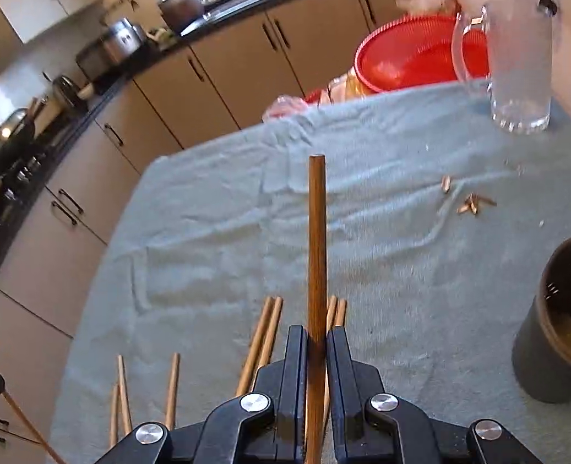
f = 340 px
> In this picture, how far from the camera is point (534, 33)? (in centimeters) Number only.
22.6
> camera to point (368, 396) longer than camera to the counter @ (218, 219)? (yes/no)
No.
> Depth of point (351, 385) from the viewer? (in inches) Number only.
3.4
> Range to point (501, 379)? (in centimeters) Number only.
19.1
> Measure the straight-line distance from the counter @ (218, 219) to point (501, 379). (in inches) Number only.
14.1
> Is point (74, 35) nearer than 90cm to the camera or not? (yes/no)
No.
